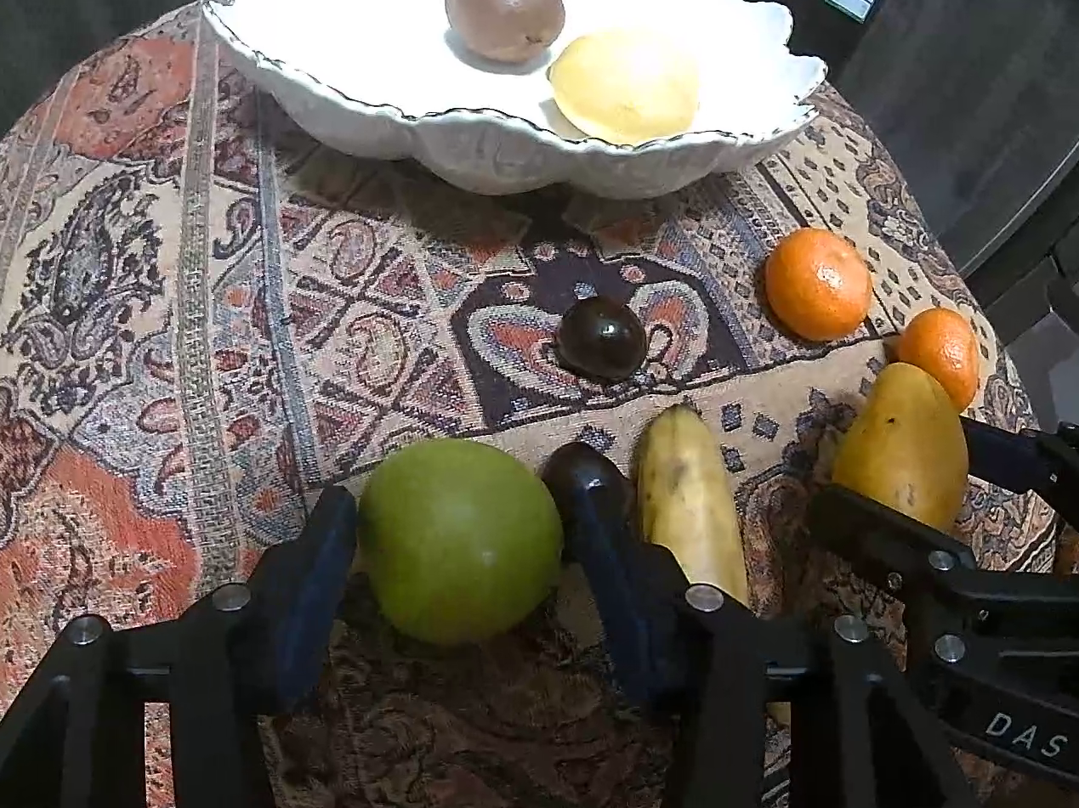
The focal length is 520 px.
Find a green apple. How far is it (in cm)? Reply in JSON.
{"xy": [461, 531], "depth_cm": 9.9}
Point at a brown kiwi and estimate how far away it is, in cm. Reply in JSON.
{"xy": [503, 6], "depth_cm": 20.0}
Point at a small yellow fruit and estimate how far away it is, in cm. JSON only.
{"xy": [626, 86], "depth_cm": 17.0}
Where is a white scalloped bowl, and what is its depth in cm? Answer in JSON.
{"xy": [333, 21], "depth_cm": 21.7}
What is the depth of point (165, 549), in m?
0.13
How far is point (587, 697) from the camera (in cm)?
12.0
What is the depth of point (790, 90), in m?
0.18
